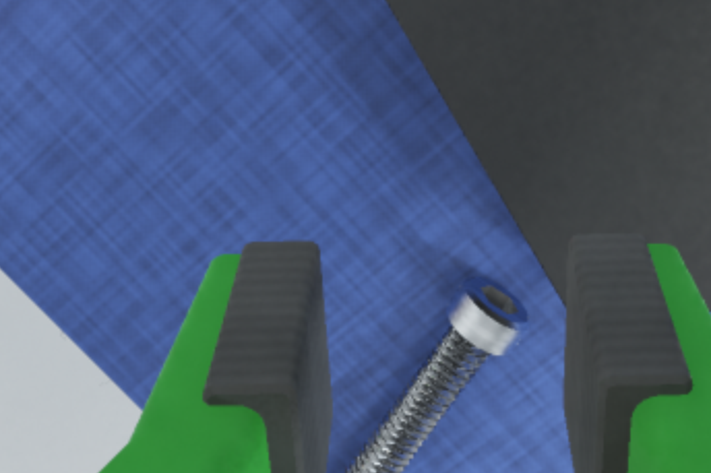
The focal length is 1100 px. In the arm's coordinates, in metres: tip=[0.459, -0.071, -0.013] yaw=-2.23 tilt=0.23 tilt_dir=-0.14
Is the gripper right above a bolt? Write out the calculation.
Bolt: at (424, 401)
Where the gripper would land: (495, 118)
Offset right in the picture ≈ -0.016 m
Offset up in the picture ≈ -0.064 m
Picture right, in the arm's axes = (cos(yaw), sin(yaw)) = (cos(-2.23), sin(-2.23)) = (-0.612, -0.790)
Picture up, in the arm's axes = (-sin(yaw), cos(yaw)) = (0.790, -0.612)
Move = offset right × picture right + offset up × picture up = -0.016 × (-0.612, -0.790) + (-0.064) × (0.790, -0.612) = (-0.041, 0.052) m
Goal = tip + move = (0.459, -0.071) + (-0.041, 0.052) = (0.418, -0.019) m
Length of the move = √((-0.041)² + 0.052²) = 0.066 m
Lined up (within 0.02 m)? 0.066 ≥ 0.02, so no
